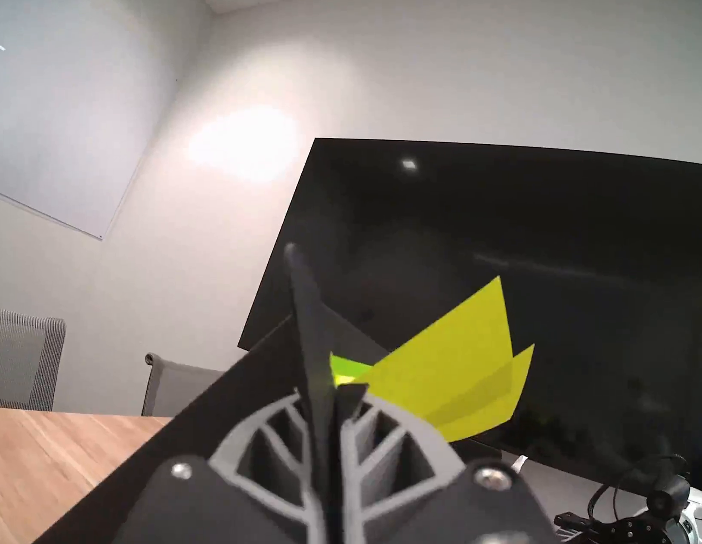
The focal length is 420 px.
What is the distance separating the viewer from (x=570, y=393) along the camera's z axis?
1.10 meters

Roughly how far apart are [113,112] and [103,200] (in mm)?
540

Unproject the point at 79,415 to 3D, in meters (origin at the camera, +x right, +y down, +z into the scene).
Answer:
(-0.579, 0.307, 0.820)

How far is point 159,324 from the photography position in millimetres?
2027

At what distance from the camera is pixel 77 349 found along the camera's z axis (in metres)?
2.27

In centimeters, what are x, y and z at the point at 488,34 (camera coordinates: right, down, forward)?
(60.6, -104.0, 174.9)

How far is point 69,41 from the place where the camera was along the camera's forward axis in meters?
2.04

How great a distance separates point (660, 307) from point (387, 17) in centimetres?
182.8

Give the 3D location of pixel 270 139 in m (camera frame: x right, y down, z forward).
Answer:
(-0.409, -0.684, 2.110)

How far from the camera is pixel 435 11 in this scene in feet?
6.33

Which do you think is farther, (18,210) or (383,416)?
(18,210)

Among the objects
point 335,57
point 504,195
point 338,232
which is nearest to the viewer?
point 504,195

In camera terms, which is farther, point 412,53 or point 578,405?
point 412,53

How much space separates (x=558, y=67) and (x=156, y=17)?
239.9 centimetres

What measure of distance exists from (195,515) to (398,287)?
136.2cm

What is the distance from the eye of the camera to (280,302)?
1.60 meters

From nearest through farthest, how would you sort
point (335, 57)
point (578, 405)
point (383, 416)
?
point (383, 416) → point (578, 405) → point (335, 57)

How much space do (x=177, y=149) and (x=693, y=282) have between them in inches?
100.33

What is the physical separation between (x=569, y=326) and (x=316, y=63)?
1792mm

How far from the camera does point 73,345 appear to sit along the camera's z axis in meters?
2.31

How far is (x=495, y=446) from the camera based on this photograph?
1136 mm

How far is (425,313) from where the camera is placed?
4.417 feet

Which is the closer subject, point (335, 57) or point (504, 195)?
point (504, 195)
